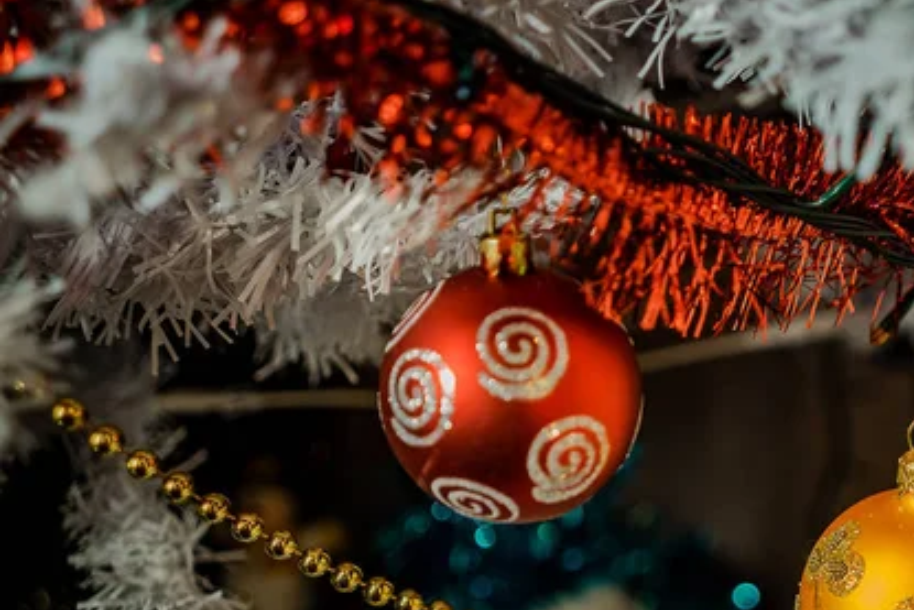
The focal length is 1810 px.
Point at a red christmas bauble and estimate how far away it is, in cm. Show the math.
Position in the image: (509, 395)
Edges: (386, 351), (633, 439)
Apparent span = √((633 - 386)² + (439 - 351)²) = 262 px
Actual span ≈ 6.0 cm
Depth = focal length × actual span / apparent span = 1810 × 6.0 / 262 = 41.5 cm
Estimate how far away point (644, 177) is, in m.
0.394
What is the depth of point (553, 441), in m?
0.410
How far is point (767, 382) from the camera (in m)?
0.669
